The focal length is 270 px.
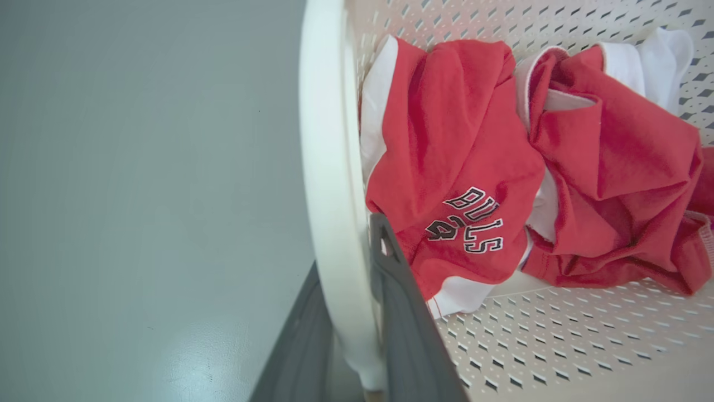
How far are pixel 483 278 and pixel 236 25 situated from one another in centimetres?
28.2

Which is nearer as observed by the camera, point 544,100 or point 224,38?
point 544,100

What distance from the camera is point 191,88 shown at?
225mm

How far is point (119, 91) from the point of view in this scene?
0.215m

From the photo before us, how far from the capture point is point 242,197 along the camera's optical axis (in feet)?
0.745

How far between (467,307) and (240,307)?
0.581ft

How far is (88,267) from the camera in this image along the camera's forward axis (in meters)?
0.208

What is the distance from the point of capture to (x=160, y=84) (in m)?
0.221

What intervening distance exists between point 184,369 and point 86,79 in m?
0.251

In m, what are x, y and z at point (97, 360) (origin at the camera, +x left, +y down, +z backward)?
(0.210, 0.119, -0.207)

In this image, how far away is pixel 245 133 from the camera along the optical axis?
22.9cm

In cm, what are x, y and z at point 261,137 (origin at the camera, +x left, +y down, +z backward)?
(8.2, -6.5, -23.1)

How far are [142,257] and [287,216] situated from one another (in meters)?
0.121

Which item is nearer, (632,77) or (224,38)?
(632,77)

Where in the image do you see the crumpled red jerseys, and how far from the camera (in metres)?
(457, 140), 0.148 metres

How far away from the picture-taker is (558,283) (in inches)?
8.11

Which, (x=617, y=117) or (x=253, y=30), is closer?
(x=617, y=117)

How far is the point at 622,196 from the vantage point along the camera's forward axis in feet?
0.534
